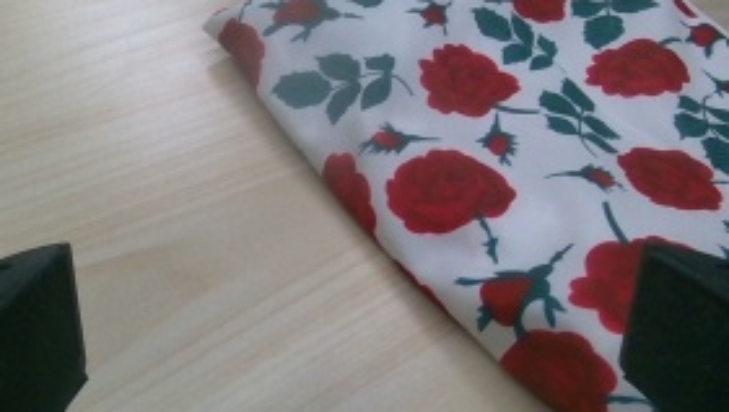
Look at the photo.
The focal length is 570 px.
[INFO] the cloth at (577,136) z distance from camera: 18.7 cm.
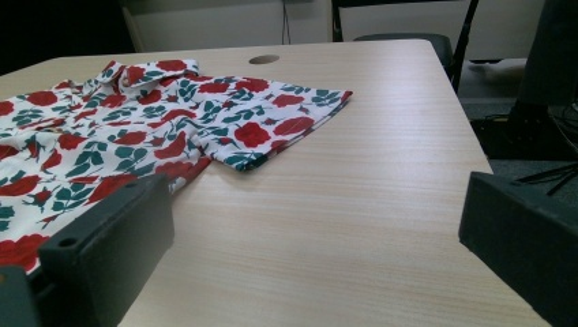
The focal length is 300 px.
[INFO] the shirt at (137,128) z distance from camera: 29.8 cm.
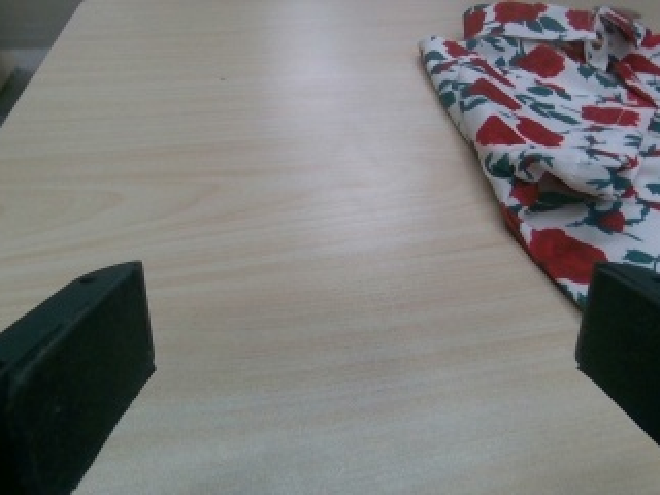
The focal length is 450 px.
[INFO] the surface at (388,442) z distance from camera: 12.5 cm.
